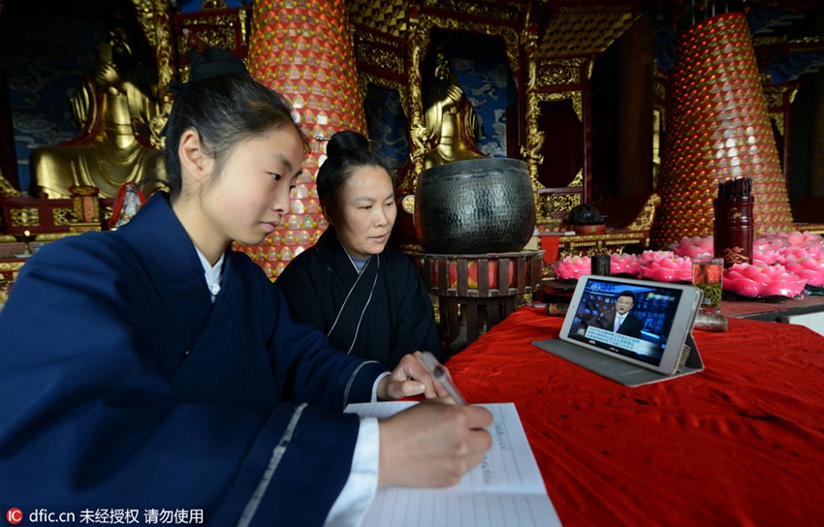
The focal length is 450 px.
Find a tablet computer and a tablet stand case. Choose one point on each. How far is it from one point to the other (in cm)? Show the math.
Tablet computer: at (633, 320), depth ~ 68.8 cm
Tablet stand case: at (621, 366), depth ~ 65.7 cm
Difference in the image plane ~ 7.2 cm
Depth difference = 68.8 - 65.7 = 3.1 cm
Total distance = sqrt(difference in the image plane**2 + depth difference**2) = sqrt(7.2**2 + 3.1**2) = 7.8 cm
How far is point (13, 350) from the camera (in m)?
0.45
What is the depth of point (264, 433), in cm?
45.1
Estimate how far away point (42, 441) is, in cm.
42.5
